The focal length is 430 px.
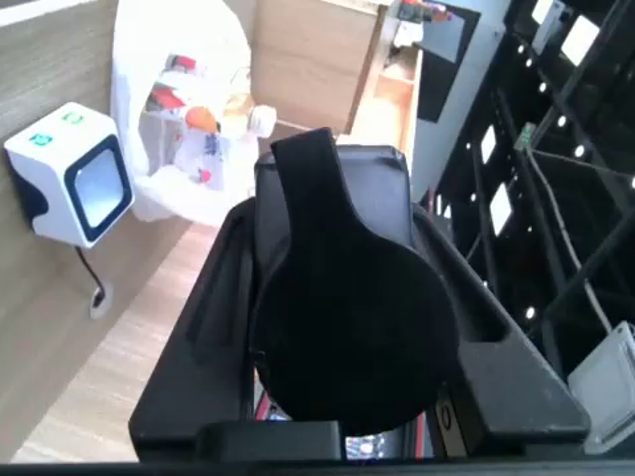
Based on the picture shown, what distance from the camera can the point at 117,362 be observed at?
58.0 cm

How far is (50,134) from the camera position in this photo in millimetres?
356

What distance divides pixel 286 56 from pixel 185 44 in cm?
42.4

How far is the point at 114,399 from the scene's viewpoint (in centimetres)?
54.1

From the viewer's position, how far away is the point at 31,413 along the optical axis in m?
0.508

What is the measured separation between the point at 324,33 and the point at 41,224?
2.274ft

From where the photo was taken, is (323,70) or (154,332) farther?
(323,70)

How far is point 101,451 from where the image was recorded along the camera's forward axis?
493 mm

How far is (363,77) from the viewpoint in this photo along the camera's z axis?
0.919 metres

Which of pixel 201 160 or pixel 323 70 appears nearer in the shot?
pixel 201 160

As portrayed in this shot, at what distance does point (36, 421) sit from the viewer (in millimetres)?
504

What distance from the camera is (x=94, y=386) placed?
54.8 centimetres

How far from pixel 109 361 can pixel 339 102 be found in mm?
685

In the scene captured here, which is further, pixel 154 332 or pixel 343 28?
pixel 343 28

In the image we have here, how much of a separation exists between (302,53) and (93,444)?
79.5 centimetres

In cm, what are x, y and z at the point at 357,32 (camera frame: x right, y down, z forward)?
(8.0, -41.3, 87.5)

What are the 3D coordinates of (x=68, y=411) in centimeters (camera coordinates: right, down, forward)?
(-30.9, 21.6, 51.7)

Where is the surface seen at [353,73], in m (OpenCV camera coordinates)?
(0.075, -0.346, 0.918)

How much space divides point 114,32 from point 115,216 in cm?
19.1

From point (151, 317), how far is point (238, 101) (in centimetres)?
35.2

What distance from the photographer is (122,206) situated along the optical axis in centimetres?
44.4
